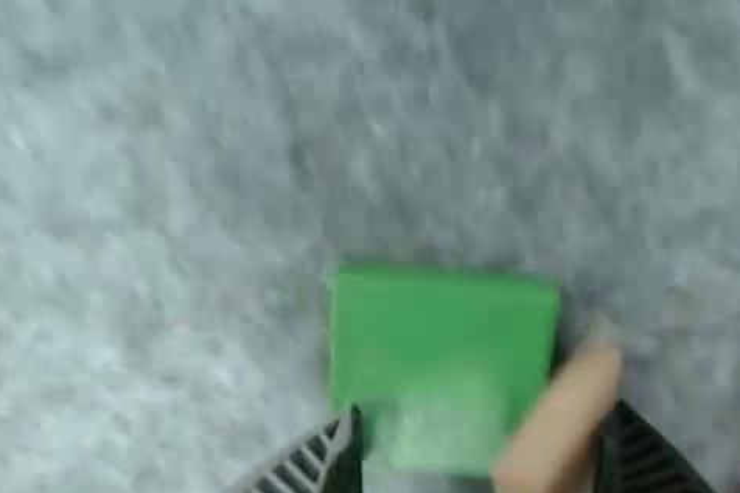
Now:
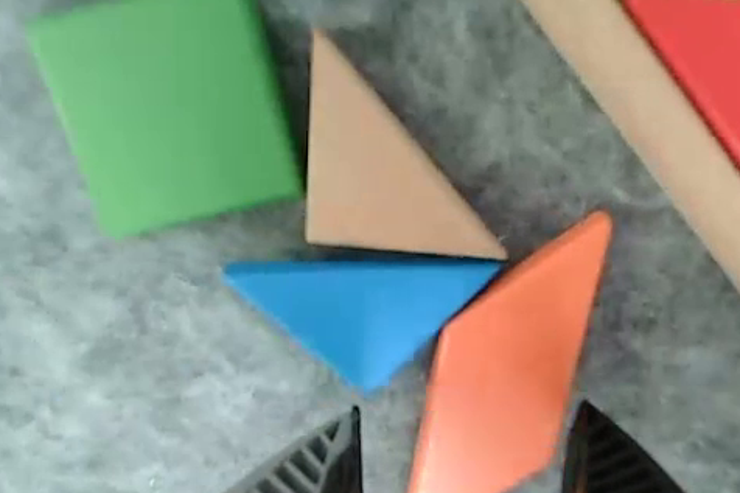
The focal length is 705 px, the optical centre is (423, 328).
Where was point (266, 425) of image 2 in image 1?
out of view
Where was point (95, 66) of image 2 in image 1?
[397, 334]
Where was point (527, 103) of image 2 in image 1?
out of view
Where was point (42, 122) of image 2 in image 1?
[302, 342]
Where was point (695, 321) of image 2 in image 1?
out of view
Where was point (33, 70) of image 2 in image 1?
[311, 296]
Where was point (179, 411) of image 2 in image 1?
out of view
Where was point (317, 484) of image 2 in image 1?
on the gripper
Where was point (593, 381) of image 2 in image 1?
out of view
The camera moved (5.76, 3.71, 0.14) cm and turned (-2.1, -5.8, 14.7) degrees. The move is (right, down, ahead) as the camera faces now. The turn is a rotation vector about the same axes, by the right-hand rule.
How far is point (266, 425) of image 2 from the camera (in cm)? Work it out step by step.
Same point in image 1: out of view, so can't triangulate
Depth by eye ≈ 14.2 cm
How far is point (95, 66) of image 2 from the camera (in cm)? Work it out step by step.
Same point in image 1: (397, 334)
Lens distortion: small
With the camera's turn undone = (397, 334) rotated by (2.1, 5.8, -14.7) degrees = (467, 306)
Parallax in x = 467 - 95 = 372 px
Pixels from centre = 467 - 423 = 44 px
Depth = (focal length · move right - pixels from centre · move ahead) / parallax = (705 · 5.76 - 44 · 0.14) / 372 = (4060.8 - 6.16) / 372 = 4054.64 / 372 = 10.9 cm
